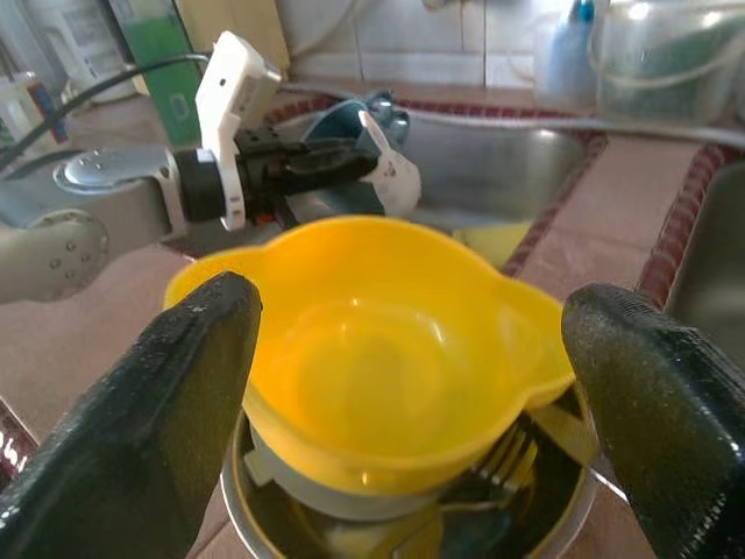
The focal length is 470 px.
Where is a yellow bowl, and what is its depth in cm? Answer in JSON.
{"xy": [402, 352], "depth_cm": 19.8}
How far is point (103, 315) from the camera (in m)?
0.312
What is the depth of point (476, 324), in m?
0.193
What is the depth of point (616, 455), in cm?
8.2
